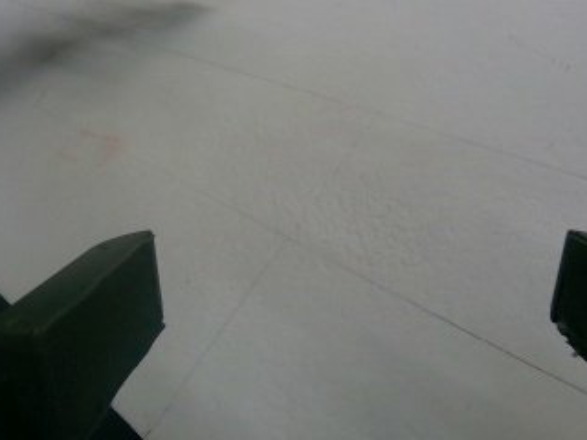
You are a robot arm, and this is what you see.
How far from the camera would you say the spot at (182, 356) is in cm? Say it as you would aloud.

nineteen centimetres

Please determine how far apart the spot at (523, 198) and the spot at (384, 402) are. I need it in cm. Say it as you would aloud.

eleven centimetres

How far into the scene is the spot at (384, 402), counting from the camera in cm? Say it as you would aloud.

sixteen centimetres

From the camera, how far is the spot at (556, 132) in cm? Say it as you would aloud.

twenty centimetres

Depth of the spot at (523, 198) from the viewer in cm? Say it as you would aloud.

eighteen centimetres

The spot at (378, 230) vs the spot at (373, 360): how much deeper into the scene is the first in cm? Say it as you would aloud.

three centimetres

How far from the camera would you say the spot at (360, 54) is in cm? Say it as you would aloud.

twenty-six centimetres

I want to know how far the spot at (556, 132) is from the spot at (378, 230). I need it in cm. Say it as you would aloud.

eleven centimetres

